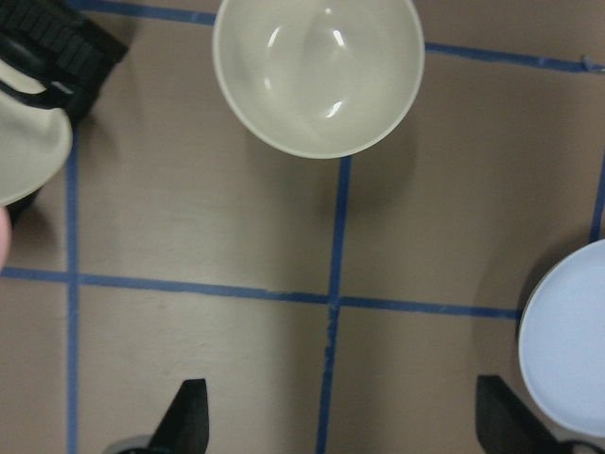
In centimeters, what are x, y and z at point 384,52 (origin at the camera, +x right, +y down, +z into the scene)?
(6.3, -14.0, 34.9)

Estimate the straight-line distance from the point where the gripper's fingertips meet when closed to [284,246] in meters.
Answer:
0.25

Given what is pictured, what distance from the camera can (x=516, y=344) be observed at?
16.97 inches

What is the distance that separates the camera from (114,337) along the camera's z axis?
40.8 centimetres

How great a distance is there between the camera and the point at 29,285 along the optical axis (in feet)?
1.30

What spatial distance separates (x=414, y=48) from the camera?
1.041 ft

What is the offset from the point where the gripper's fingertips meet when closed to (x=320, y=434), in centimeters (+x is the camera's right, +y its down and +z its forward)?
(0.3, 14.6, 27.2)

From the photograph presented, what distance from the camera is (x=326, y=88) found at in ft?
1.22

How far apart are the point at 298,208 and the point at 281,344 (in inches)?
5.16

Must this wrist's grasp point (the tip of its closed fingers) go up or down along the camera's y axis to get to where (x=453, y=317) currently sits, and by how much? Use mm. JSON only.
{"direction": "down", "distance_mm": 28}

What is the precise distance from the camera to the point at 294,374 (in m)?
0.42

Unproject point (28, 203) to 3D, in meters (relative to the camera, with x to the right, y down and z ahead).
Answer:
(-0.243, -0.022, 0.385)

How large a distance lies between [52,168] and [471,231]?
353 mm

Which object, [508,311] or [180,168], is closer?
[180,168]

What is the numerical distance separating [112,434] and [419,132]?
0.41 m

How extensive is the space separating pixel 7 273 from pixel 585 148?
542 mm

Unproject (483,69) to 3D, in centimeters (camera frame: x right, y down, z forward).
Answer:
(15.9, -14.2, 39.1)

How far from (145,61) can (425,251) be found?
301 millimetres

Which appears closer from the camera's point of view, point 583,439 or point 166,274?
point 166,274

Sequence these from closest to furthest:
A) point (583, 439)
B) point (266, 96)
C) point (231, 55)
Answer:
point (231, 55), point (266, 96), point (583, 439)

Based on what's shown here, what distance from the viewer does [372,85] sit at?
36.1 centimetres

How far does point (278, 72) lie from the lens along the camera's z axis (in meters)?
0.37

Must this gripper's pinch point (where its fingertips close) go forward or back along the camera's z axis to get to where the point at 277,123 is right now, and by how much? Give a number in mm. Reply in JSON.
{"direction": "forward", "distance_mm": 197}

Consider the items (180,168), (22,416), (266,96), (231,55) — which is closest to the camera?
(231,55)

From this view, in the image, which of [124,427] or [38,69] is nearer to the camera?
[38,69]

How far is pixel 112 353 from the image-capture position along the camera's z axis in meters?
0.41

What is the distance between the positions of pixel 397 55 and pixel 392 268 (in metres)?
0.19
